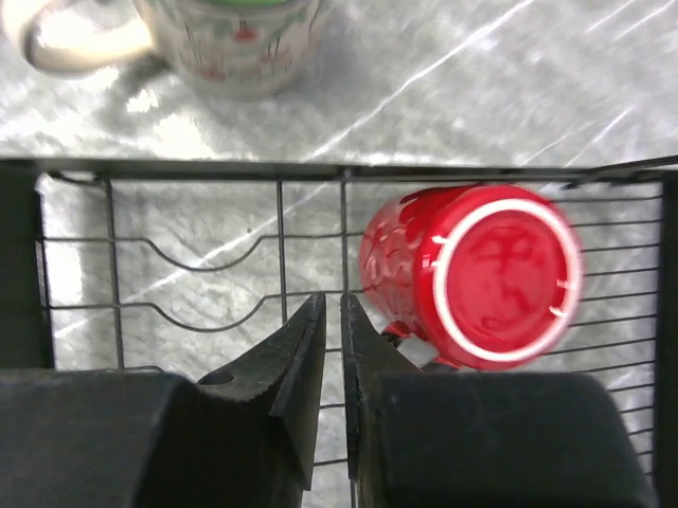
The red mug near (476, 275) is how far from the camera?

17.5 centimetres

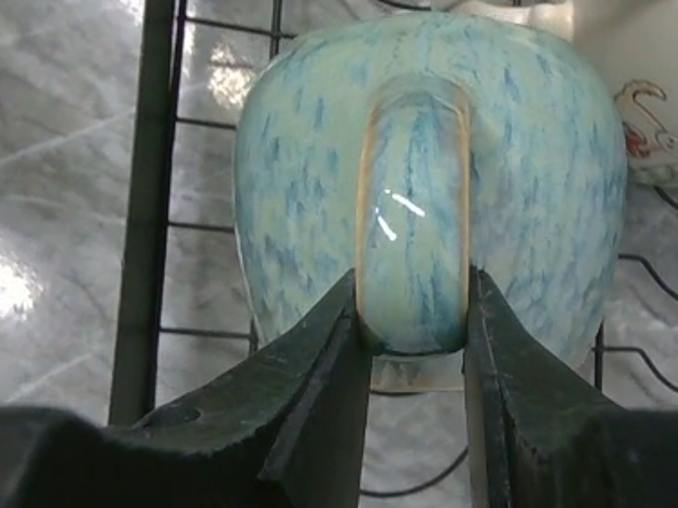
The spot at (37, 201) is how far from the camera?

26.9 centimetres

